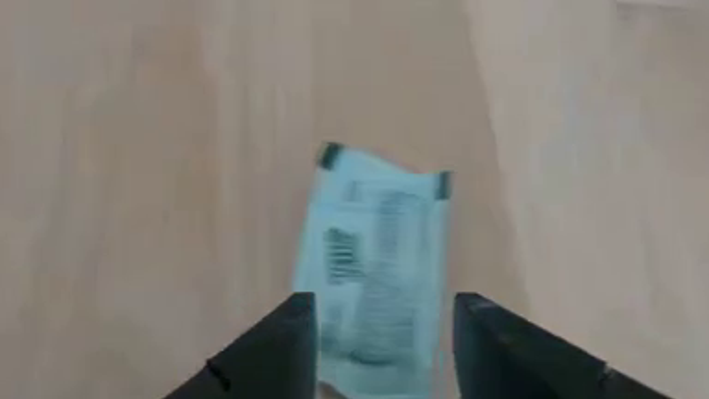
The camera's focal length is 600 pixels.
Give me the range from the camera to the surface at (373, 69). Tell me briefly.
From the viewpoint of this photo, the surface at (373, 69) is 16.2 cm away.

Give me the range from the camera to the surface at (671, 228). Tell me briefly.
From the viewpoint of this photo, the surface at (671, 228) is 15.8 cm away.

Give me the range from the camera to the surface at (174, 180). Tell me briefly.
From the viewpoint of this photo, the surface at (174, 180) is 13.5 cm away.

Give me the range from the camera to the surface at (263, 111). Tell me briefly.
From the viewpoint of this photo, the surface at (263, 111) is 14.9 cm away.

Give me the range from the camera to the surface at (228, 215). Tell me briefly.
From the viewpoint of this photo, the surface at (228, 215) is 13.4 cm away.

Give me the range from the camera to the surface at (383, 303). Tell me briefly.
From the viewpoint of this photo, the surface at (383, 303) is 13.0 cm away.

